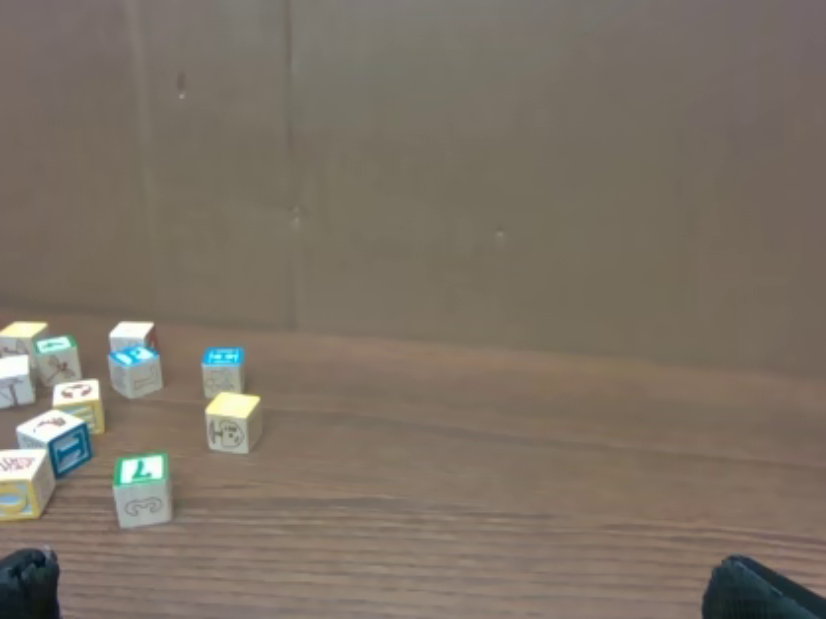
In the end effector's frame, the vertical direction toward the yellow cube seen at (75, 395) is down.
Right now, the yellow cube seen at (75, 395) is 0.426 metres from the gripper tips.
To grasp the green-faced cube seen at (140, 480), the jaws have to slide left.
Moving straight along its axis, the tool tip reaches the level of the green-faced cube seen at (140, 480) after 0.231 metres.
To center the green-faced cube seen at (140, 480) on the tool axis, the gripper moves 0.151 metres left and 0.149 metres down.
